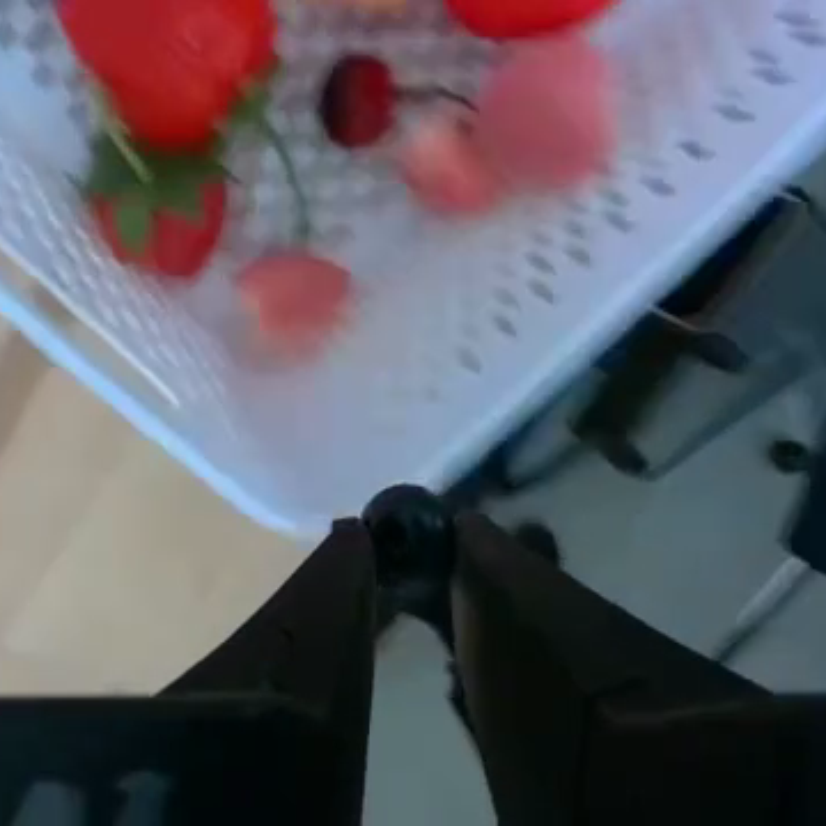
To close the gap between the dark cherry seen at (x=356, y=97) and the strawberry seen at (x=173, y=67) by moving only the strawberry seen at (x=173, y=67), which way should the arm slide it in the image, left or right? right
If a line-scan sensor read this frame column by column starting from the right edge, which would it capture first, the dark cherry seen at (x=356, y=97) or the strawberry seen at (x=173, y=67)? the dark cherry
